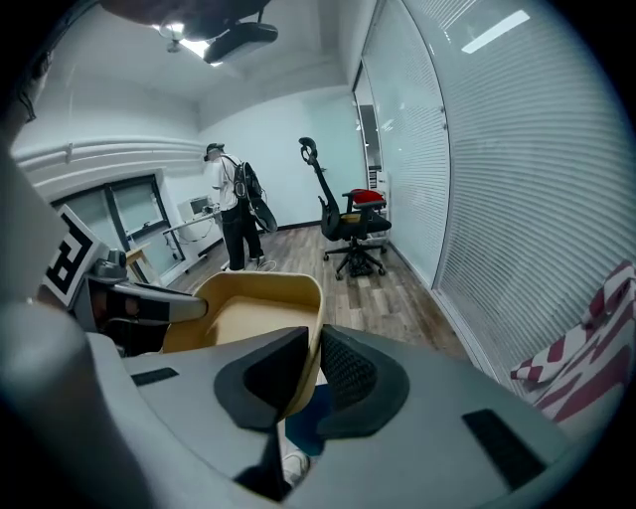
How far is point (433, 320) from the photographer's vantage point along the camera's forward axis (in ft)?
2.42

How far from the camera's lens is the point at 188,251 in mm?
2282

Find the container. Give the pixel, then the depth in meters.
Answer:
(252,307), 0.156 meters

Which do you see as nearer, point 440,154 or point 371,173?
point 440,154

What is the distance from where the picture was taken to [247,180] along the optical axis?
60.98 inches

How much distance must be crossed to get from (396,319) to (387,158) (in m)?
1.53

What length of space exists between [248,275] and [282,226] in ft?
9.62

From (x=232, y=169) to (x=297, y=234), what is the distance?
155.2 cm

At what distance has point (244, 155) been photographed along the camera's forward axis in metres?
2.41

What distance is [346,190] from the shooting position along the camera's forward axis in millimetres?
2575

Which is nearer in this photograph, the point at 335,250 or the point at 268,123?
the point at 335,250

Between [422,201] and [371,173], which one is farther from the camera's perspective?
[371,173]

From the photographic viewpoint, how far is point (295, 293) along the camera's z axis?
0.15 m

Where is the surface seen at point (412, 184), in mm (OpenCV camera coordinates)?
(776, -522, 999)

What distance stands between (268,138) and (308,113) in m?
0.82

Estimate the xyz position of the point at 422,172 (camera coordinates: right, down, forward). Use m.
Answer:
(0.750, -0.540, 0.832)

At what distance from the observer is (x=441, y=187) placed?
26.82 inches

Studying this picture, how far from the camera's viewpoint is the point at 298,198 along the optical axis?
8.934 feet
